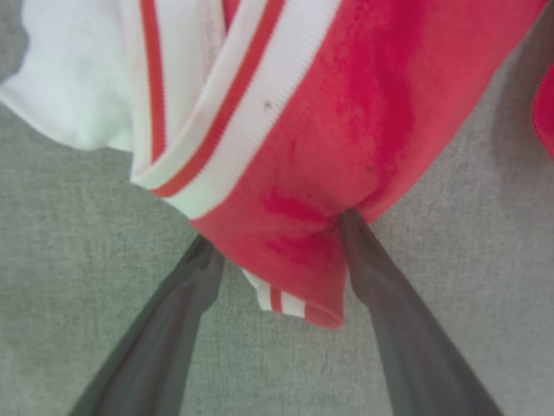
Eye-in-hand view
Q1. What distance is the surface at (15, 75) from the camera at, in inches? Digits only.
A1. 2.7

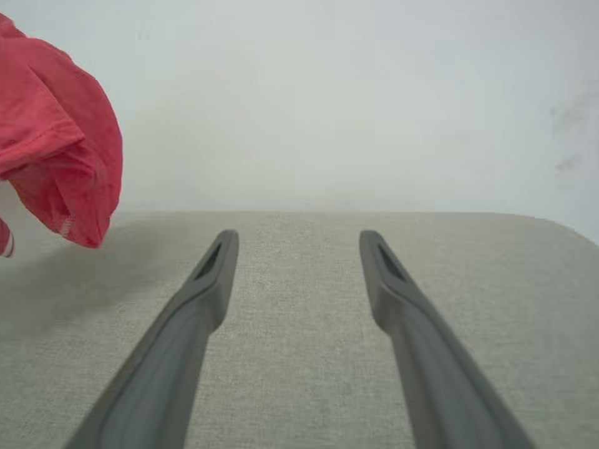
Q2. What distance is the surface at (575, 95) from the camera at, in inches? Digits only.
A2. 19.8

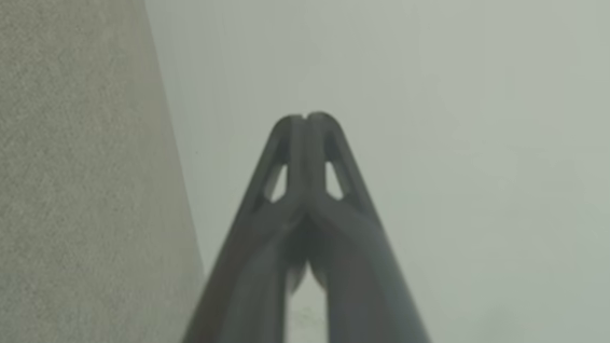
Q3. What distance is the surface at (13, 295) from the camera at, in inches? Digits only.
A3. 9.3

